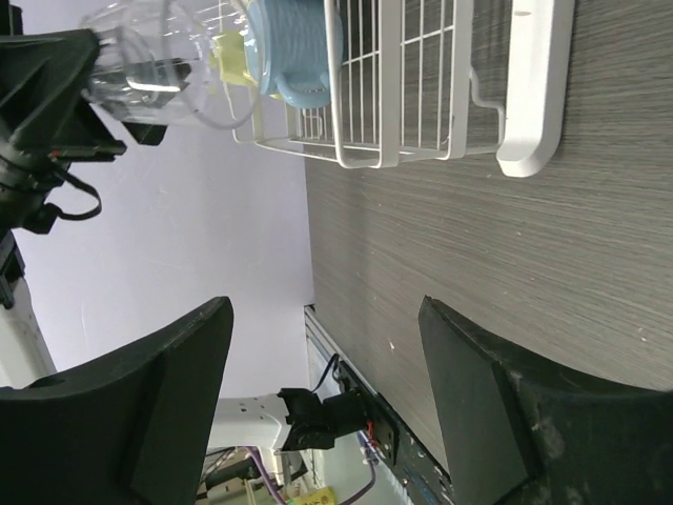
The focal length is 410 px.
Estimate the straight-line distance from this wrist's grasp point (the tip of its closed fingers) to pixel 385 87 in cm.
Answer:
16.8

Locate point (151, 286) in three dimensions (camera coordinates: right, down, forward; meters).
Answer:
(-0.347, 0.057, 0.797)

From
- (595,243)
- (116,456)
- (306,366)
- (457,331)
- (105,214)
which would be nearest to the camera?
(116,456)

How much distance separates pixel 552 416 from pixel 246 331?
0.88 m

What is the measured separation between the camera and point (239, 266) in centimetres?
84.9

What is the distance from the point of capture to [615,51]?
0.744 ft

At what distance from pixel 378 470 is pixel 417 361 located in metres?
0.29

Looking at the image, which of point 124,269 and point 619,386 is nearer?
point 619,386

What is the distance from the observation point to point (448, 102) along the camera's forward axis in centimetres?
36.5

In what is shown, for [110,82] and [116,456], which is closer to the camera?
[116,456]

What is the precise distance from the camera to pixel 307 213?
87.1 centimetres

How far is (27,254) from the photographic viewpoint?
707 mm

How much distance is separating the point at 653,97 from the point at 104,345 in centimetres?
88.2

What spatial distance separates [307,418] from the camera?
602 mm

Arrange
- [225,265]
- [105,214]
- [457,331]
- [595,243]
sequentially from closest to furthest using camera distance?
1. [457,331]
2. [595,243]
3. [105,214]
4. [225,265]

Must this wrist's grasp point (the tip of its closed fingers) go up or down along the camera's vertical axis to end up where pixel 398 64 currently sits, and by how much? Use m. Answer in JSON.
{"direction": "up", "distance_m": 0.137}

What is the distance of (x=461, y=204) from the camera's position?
0.37 m

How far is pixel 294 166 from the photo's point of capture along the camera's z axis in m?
0.83

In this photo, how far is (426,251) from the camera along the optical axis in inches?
17.25

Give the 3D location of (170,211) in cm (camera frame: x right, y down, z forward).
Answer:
(-29.8, -8.4, 76.9)

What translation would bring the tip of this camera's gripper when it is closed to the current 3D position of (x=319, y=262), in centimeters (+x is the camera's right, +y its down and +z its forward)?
(-2.0, -0.8, 64.1)

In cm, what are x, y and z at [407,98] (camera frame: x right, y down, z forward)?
(7.9, -16.3, 42.2)

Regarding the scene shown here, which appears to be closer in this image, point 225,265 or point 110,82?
point 110,82

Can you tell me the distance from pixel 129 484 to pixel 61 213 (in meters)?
0.40

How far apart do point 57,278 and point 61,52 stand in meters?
0.62

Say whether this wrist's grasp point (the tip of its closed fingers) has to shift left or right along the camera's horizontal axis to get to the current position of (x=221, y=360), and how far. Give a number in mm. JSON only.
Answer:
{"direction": "left", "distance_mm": 34}

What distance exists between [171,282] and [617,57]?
76.6cm
